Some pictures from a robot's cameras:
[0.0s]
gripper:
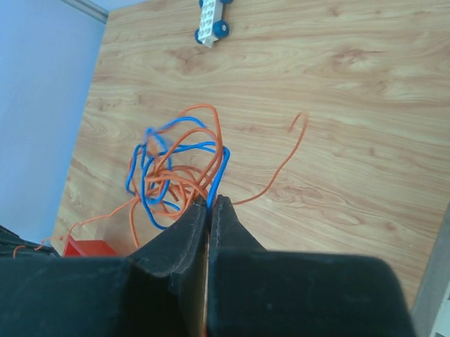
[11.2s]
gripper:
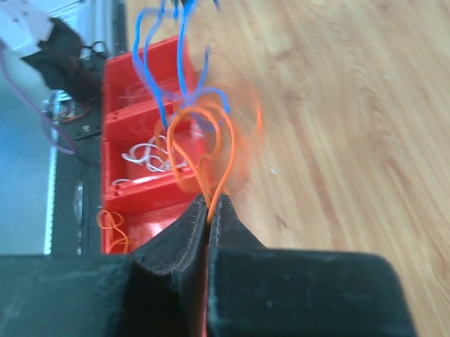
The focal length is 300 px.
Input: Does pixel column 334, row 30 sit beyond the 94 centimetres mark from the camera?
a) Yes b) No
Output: b) No
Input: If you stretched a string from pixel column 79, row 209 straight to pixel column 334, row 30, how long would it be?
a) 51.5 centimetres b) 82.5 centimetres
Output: a) 51.5 centimetres
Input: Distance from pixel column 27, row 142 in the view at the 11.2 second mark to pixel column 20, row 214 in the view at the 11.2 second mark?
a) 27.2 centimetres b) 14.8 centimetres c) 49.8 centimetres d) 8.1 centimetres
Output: b) 14.8 centimetres
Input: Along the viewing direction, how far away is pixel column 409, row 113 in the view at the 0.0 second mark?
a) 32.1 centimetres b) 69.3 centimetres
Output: a) 32.1 centimetres
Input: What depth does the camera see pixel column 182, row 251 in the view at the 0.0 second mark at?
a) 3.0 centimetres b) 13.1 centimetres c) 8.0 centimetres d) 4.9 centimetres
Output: c) 8.0 centimetres
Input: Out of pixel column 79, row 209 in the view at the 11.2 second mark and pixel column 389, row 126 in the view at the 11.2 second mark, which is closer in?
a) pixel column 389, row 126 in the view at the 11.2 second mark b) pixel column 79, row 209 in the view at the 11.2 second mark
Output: a) pixel column 389, row 126 in the view at the 11.2 second mark
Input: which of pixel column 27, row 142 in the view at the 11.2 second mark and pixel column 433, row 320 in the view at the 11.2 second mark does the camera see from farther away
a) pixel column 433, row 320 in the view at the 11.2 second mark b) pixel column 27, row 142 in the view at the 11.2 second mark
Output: b) pixel column 27, row 142 in the view at the 11.2 second mark
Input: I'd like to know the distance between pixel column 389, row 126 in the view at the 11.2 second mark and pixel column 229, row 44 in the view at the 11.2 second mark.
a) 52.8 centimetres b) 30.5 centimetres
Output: b) 30.5 centimetres
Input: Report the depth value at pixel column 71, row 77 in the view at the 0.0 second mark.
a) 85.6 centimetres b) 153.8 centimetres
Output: a) 85.6 centimetres
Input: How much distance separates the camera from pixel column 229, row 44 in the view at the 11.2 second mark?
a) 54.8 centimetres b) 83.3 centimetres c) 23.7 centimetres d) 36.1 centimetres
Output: a) 54.8 centimetres
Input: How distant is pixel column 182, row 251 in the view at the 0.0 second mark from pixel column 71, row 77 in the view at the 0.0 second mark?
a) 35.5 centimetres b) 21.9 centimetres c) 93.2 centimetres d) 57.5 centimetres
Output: c) 93.2 centimetres
